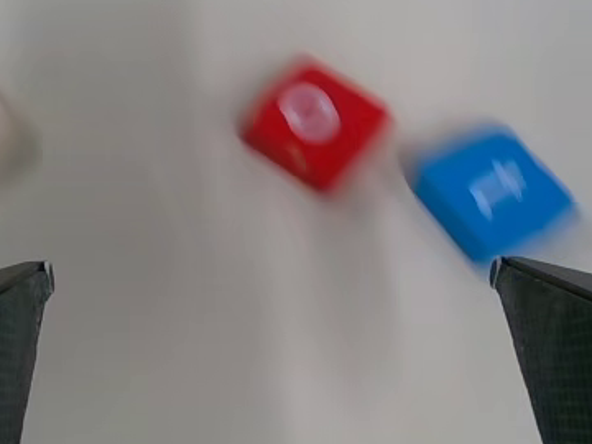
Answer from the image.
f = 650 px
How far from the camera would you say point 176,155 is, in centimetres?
around 17.7 centimetres
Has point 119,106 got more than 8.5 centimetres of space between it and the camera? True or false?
true
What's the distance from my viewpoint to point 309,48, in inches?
around 7.9 inches
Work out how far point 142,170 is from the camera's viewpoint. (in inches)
around 6.8 inches
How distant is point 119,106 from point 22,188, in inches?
around 1.4 inches
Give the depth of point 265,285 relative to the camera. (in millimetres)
around 165 millimetres
